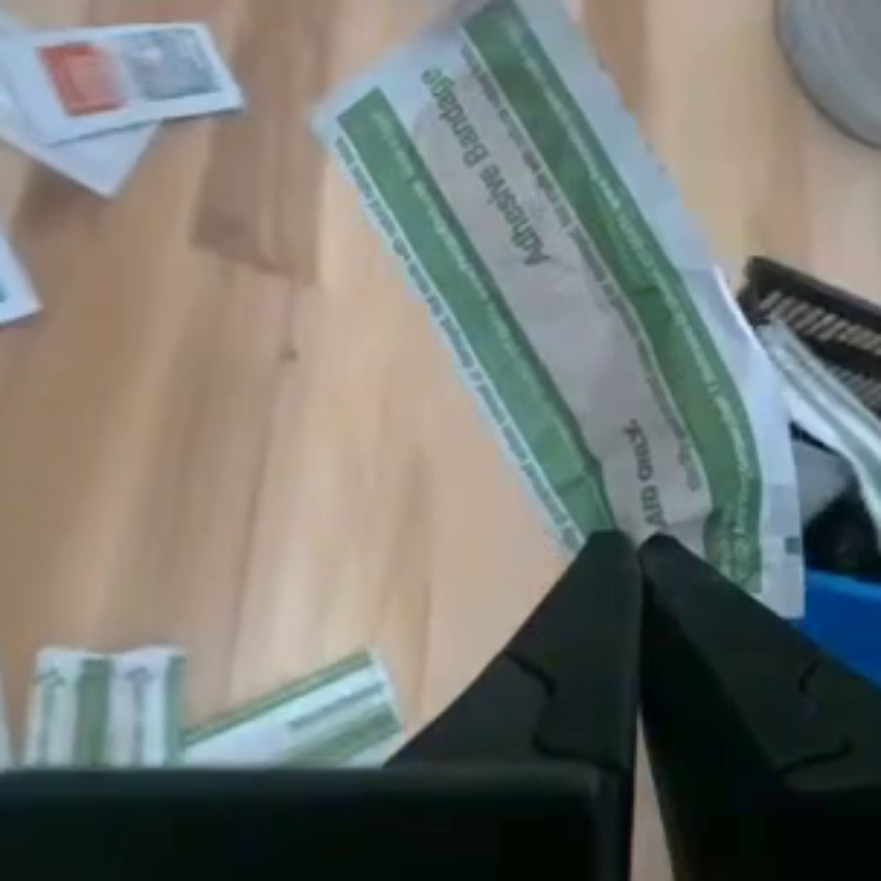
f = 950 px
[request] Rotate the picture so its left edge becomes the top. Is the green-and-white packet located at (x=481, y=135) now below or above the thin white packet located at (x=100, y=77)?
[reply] Below.
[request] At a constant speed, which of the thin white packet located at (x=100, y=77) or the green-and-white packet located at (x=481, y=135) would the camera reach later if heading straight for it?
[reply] The thin white packet.
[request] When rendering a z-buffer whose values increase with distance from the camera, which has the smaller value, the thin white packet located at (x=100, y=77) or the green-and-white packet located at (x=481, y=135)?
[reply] The green-and-white packet.
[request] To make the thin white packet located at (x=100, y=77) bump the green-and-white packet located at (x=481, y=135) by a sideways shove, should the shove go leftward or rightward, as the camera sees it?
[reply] Rightward.
